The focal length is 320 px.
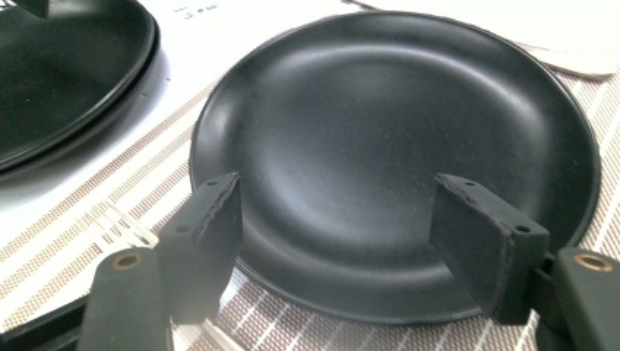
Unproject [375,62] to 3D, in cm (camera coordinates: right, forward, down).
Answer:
(4.7, 22.6, -8.0)

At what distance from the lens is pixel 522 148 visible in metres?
0.168

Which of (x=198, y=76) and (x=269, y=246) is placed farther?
(x=198, y=76)

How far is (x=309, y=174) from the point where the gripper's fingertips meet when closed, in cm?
7.2

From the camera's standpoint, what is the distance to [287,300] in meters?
0.129

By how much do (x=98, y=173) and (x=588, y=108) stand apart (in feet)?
1.045

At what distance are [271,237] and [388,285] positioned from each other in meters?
0.059

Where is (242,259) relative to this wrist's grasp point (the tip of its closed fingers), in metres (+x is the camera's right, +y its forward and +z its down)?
(-0.039, 0.029, 0.031)

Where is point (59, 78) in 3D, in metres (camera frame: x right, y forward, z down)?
(-0.199, 0.250, -0.077)

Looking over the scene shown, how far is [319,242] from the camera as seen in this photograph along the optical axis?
0.512 feet

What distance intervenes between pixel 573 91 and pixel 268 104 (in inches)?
7.83

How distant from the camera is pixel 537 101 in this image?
175 mm

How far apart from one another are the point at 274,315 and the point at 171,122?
0.159m

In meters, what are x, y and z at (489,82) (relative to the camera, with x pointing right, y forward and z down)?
(0.112, 0.197, -0.057)

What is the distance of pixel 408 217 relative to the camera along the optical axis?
0.160m

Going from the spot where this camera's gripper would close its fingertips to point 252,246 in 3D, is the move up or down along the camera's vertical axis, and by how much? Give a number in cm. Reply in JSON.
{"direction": "down", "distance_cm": 2.7}

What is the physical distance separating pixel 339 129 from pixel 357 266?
0.089 metres

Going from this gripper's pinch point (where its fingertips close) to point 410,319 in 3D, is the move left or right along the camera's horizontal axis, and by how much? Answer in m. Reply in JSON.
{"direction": "right", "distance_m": 0.029}

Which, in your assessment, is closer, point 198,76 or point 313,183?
point 313,183

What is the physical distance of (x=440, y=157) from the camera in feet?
0.584

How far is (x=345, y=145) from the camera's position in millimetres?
192

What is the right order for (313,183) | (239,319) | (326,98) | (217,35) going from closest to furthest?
(239,319)
(313,183)
(326,98)
(217,35)

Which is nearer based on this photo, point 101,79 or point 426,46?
point 426,46

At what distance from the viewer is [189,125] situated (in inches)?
9.02

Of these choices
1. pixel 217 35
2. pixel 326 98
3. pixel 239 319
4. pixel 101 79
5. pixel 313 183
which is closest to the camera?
pixel 239 319

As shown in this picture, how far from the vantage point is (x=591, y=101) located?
197 millimetres
